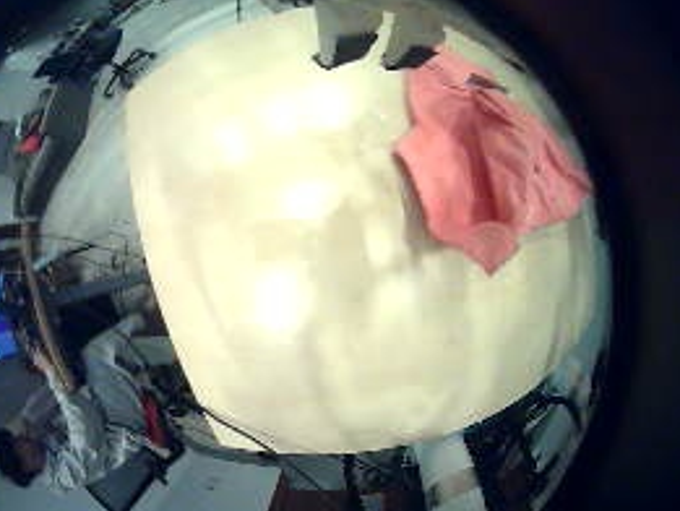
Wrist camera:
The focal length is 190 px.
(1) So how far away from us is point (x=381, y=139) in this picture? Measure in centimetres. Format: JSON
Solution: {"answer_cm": 21.5}
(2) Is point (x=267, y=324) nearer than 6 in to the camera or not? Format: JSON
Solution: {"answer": false}
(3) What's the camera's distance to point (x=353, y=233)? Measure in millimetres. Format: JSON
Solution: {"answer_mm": 217}
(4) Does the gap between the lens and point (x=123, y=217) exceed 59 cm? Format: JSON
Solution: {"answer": true}
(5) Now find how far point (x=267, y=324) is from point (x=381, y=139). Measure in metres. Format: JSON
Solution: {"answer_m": 0.253}
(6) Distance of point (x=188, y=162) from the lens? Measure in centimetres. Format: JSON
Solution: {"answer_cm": 19.7}
